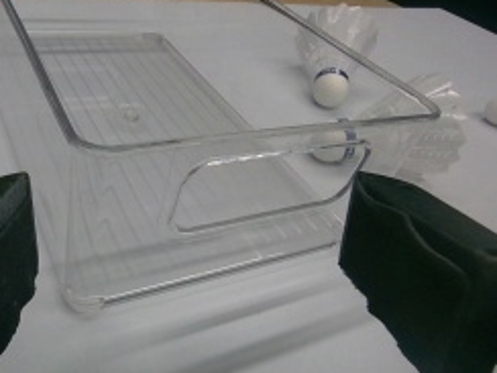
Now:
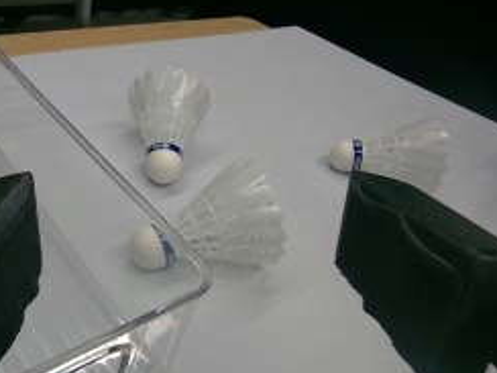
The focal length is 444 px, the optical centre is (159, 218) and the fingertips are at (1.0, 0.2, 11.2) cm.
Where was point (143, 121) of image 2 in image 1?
[310, 55]
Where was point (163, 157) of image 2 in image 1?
[334, 81]
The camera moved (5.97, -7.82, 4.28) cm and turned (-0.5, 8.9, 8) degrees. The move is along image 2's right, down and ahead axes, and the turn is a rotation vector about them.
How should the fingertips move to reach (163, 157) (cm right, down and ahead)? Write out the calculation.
Match in image 1: (334, 81)
Lens distortion: small
With the camera's turn undone = (334, 81) rotated by (0.5, -8.9, -8) degrees = (239, 65)
Parallax in y = 65 - 157 = -92 px
Pixels from centre = 65 - 218 = -153 px
Depth = (focal length × move down - pixels from centre × move ahead) / parallax = (444 × (-7.82) - (-153) × 4.28) / (-92) = (-3472.08 - (-654.84)) / (-92) = -2817.24 / (-92) = 30.6 cm
Right of the camera = (x - centre x) × depth / focal length = (163 - 159) × 30.6 / 444 = 0.3 cm
Down from the camera = (y - centre y) × depth / focal length = (157 - 218) × 30.6 / 444 = -4.2 cm
Offset = (right, down, depth) - fingertips = (0.3, -4.2, 30.6) - (1.0, 0.2, 11.2) = (-0.7, -4.4, 19.4) cm
Would the fingertips close on that exact spot? no
